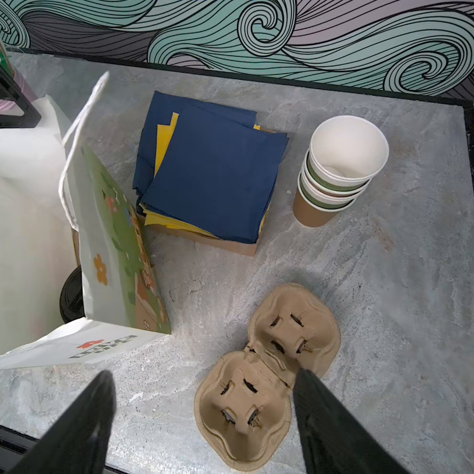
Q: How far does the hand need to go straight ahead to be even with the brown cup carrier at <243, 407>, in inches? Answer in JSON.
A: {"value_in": 6.2}
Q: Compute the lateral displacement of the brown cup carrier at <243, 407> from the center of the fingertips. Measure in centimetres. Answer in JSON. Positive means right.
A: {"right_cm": 5.6}
